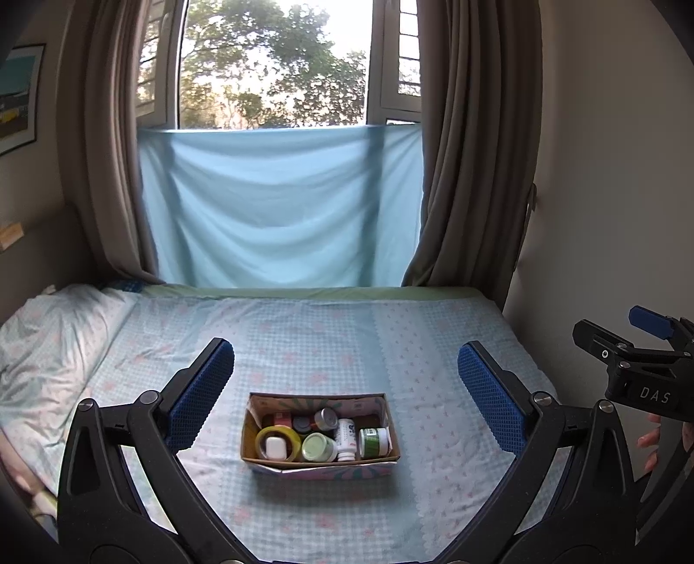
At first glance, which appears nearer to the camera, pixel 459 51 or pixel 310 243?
pixel 459 51

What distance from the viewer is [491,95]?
2.323ft

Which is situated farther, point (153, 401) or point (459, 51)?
point (459, 51)

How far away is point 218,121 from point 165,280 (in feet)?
2.944

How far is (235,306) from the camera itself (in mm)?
925

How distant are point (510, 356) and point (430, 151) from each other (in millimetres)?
777

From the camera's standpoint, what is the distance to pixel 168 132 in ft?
2.896

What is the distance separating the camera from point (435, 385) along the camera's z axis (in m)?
0.675

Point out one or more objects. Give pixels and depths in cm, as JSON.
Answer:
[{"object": "yellow tape roll", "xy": [278, 441], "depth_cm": 46.6}, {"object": "white bottle", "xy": [346, 438], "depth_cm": 50.3}, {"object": "pale blue checked bedsheet", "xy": [434, 347], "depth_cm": 80.1}, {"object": "open cardboard box", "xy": [319, 469], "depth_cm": 40.7}]

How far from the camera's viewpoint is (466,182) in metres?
0.856

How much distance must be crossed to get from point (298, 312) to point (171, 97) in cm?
109.9

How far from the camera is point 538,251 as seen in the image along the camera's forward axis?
34.87 inches

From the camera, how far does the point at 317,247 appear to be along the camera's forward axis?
121.3 cm

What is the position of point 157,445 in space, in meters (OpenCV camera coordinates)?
(-0.052, 0.049, 0.046)

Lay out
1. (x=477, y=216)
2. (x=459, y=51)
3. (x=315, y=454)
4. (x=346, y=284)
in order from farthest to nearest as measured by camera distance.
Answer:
1. (x=346, y=284)
2. (x=477, y=216)
3. (x=459, y=51)
4. (x=315, y=454)

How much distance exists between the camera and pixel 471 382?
0.099 metres

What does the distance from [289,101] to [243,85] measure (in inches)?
8.76

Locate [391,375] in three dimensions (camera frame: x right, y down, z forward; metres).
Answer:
(0.127, 0.314, 0.708)
